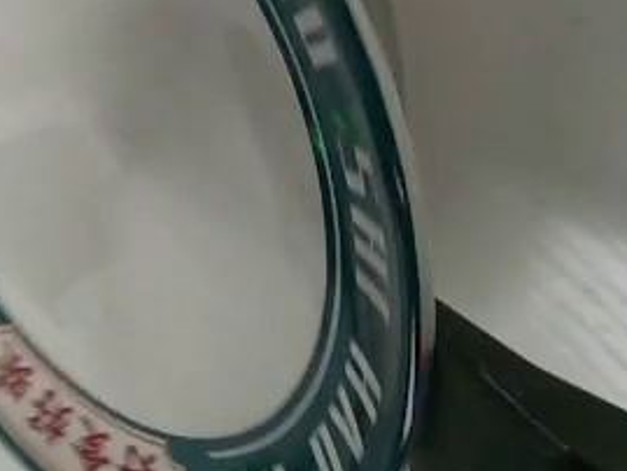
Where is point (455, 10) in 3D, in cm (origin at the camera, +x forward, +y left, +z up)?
(15.8, -2.4, 3.8)

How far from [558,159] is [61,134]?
0.340 feet

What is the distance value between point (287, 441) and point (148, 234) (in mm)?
53

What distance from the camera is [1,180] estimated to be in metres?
0.212

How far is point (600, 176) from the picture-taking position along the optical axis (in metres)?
0.158

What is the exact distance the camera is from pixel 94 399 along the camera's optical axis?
0.697 ft

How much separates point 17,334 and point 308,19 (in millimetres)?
135

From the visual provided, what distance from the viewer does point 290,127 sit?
166mm

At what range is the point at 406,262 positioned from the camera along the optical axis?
125mm

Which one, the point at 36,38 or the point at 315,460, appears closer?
the point at 315,460

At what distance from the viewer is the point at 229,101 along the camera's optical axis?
0.563ft

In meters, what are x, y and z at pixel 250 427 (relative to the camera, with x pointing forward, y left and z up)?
(0.184, 0.013, -0.038)

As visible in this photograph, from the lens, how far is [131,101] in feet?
0.603

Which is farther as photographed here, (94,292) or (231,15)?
(94,292)

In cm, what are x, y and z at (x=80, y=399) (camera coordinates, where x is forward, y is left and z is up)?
(21.4, 5.5, -3.9)

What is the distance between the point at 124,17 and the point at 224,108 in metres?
0.027

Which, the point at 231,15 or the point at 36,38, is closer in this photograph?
the point at 231,15

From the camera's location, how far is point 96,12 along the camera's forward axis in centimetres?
17.8

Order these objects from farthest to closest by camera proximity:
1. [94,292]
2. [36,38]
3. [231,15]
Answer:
[94,292], [36,38], [231,15]

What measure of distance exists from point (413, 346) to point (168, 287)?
7.9 centimetres

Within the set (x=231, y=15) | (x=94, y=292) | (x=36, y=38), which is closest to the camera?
(x=231, y=15)

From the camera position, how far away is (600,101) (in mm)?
153

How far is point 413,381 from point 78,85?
0.100 m
